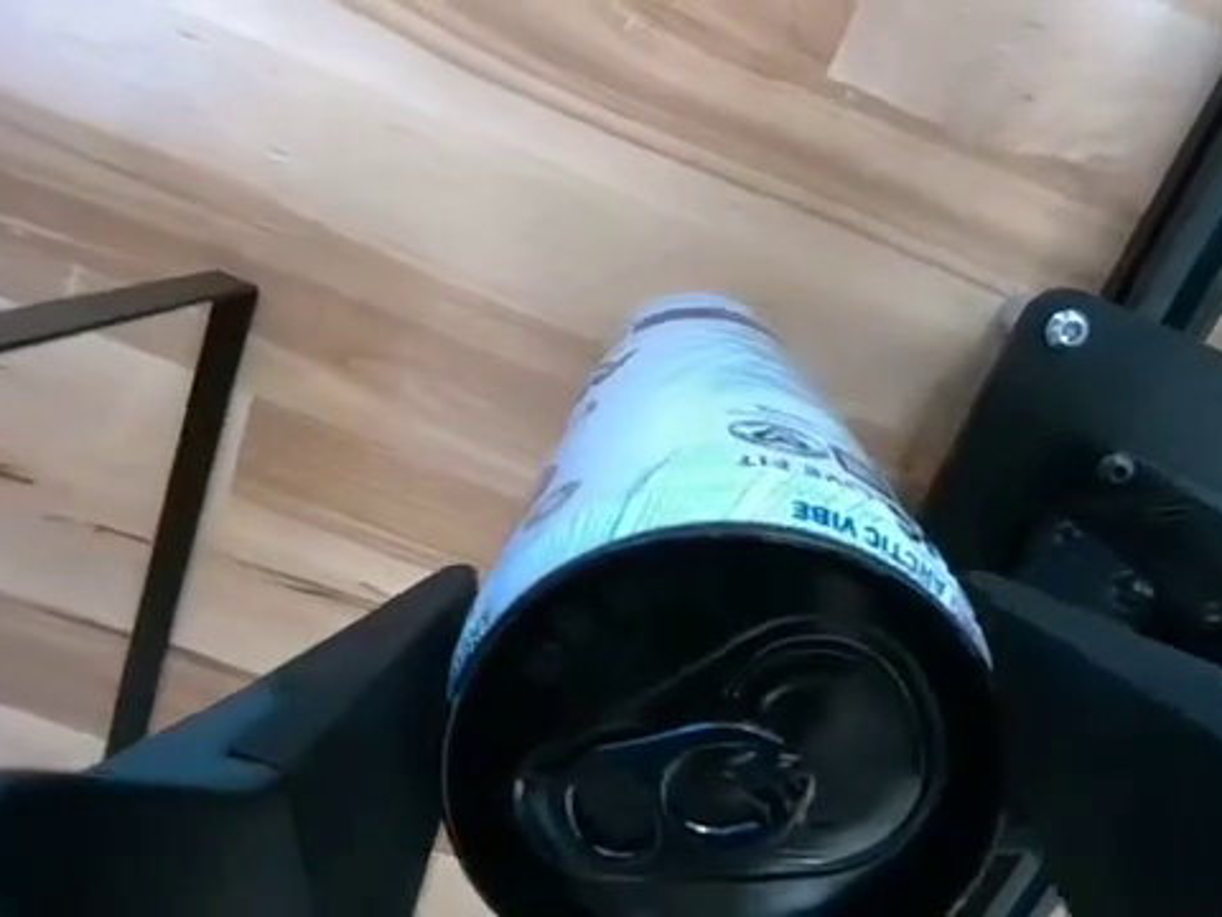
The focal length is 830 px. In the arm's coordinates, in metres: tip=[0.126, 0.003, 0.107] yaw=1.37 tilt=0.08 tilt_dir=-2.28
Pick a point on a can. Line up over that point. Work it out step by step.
Can: pixel (726, 755)
Going straight down, the gripper lands at: (739, 597)
Error right in the picture: about -0.001 m
Error up in the picture: about -0.003 m
Picture right, in the arm's axes = (cos(yaw), sin(yaw)) = (cos(1.37), sin(1.37)) = (0.199, 0.980)
Picture up, in the arm's axes = (-sin(yaw), cos(yaw)) = (-0.980, 0.199)
Move = error right * picture right + error up * picture up = -0.001 * (0.199, 0.980) + (-0.003) * (-0.980, 0.199) = (0.003, -0.002) m
Target = tip + move = (0.126, 0.003) + (0.003, -0.002) = (0.129, 0.001) m
Distance to move = sqrt(0.003^2 + (-0.002)^2) = 0.004 m
Lined up to begin with (within 0.02 m)? 0.004 < 0.02, so yes
